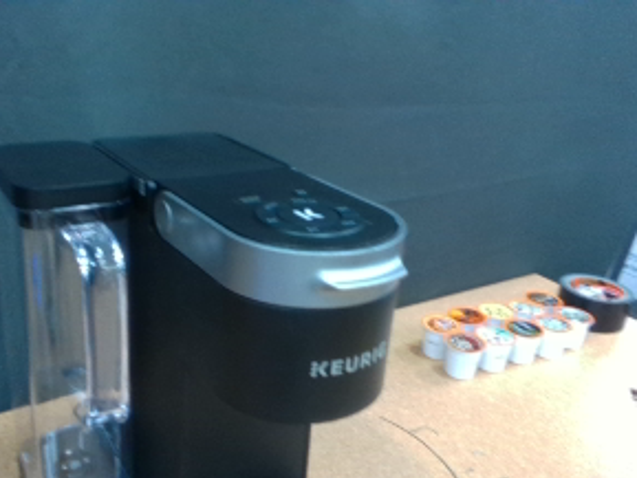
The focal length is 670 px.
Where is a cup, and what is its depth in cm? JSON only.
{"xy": [463, 346], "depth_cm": 81.5}
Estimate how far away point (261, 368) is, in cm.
38.8
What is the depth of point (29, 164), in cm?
47.1
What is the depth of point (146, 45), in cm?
63.0
